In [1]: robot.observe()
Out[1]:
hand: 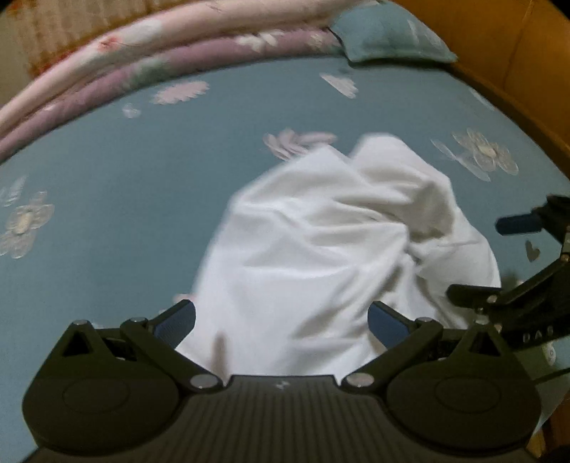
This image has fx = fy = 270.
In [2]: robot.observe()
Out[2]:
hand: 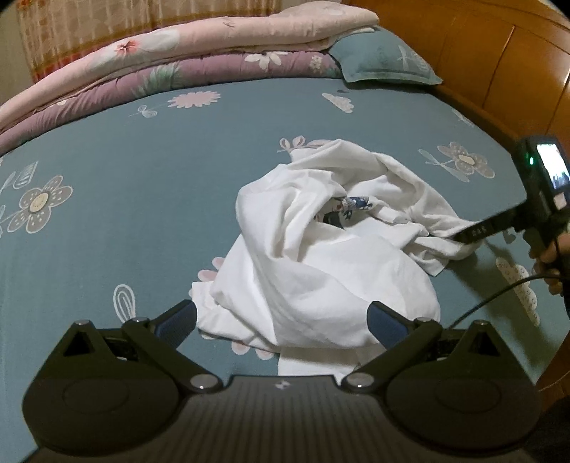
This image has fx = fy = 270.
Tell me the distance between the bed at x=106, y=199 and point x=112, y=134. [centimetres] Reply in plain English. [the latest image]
A string stretched from the bed at x=106, y=199 to point x=112, y=134 would measure 27.3 centimetres.
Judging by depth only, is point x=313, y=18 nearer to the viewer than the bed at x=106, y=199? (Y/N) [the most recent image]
N
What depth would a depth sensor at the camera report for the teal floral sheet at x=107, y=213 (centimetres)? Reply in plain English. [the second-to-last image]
Judging by eye, the teal floral sheet at x=107, y=213 is 32.4 centimetres from the camera.
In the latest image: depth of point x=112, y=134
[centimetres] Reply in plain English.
The z-distance from the camera to point x=112, y=134 is 50.2 centimetres.
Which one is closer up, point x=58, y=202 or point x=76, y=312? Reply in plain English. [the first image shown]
Between point x=76, y=312 and point x=58, y=202, the nearer to the camera turns out to be point x=76, y=312.
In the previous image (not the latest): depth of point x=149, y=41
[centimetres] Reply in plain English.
Point x=149, y=41 sits 51.3 centimetres from the camera.
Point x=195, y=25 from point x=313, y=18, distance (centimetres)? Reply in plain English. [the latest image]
The distance separating point x=195, y=25 and point x=313, y=18 is roughly 40.0 centimetres.
